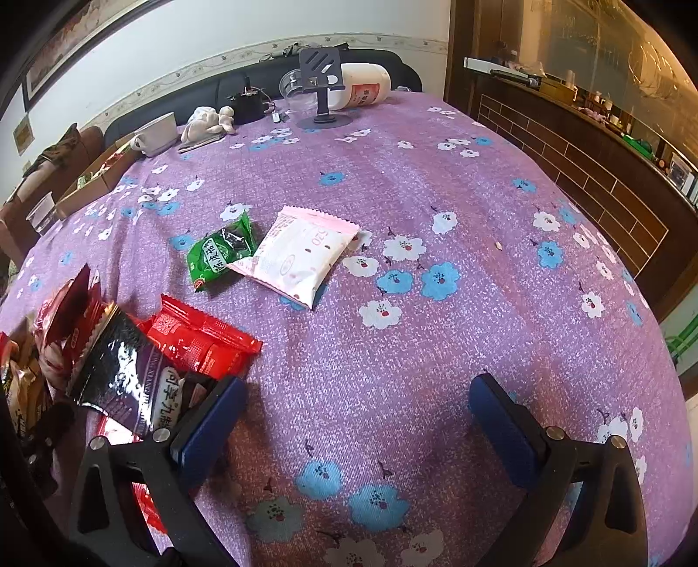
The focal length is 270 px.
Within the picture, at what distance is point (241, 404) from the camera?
9.8cm

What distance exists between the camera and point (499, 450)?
0.073m

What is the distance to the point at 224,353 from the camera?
0.368ft

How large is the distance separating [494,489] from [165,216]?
30.7 centimetres

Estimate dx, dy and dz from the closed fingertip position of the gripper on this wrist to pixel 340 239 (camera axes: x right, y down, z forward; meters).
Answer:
(-0.011, -0.072, 0.025)

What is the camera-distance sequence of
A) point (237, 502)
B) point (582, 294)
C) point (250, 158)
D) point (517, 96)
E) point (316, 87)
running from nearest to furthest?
point (237, 502) < point (582, 294) < point (250, 158) < point (316, 87) < point (517, 96)

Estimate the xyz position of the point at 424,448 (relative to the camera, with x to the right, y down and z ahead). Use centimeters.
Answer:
(2.7, 5.9, 9.4)

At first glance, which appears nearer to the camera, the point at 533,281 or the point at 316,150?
the point at 533,281

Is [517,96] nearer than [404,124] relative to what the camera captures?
No

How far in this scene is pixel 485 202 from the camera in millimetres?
180

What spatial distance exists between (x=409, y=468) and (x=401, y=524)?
0.080ft

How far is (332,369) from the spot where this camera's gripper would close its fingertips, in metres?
0.018

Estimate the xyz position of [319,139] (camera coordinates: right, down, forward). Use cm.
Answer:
(-4.4, -19.3, 28.0)

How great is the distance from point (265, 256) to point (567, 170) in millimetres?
892

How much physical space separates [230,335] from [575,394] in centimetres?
17.8

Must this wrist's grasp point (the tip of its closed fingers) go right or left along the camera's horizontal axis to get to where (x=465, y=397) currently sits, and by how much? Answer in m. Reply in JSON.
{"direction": "right", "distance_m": 0.047}

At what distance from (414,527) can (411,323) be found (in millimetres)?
94

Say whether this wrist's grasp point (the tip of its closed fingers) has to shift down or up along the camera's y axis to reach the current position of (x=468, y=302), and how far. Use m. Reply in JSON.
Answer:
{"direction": "up", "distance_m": 0.035}

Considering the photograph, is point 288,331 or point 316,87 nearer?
point 288,331

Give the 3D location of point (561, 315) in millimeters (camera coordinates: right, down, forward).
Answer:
(117, 9, 121)

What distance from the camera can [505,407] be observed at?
7.6 centimetres

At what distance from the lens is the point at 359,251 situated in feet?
0.529

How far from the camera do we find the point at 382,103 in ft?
1.245

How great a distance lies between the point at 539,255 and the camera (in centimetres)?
14.5

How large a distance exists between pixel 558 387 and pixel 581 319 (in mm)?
46

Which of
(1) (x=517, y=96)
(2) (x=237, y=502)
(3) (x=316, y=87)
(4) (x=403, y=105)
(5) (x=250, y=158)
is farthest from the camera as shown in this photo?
(1) (x=517, y=96)

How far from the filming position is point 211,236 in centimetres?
14.9
